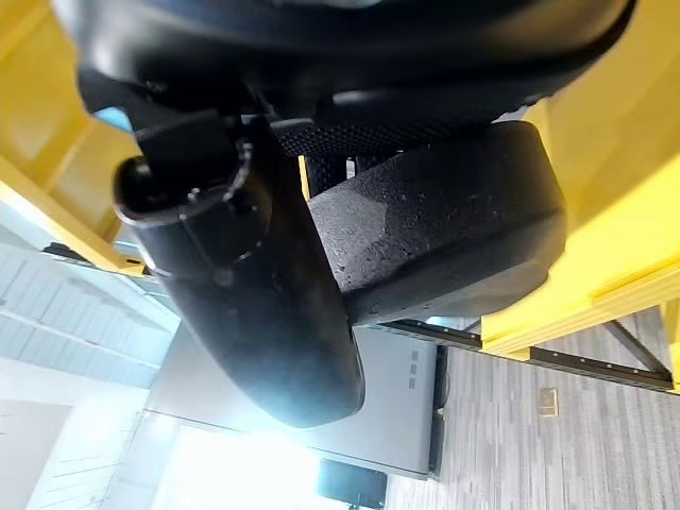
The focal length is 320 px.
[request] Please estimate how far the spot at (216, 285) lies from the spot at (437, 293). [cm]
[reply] I get 5.1 centimetres.
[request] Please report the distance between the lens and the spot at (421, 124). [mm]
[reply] 65 millimetres, roughly.
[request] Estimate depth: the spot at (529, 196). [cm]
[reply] 7.6 centimetres.
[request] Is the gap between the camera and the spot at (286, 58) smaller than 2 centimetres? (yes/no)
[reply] No
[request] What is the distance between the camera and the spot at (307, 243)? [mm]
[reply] The camera is 68 millimetres from the spot at (307, 243).
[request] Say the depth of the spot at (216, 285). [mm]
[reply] I'd estimate 60 millimetres.
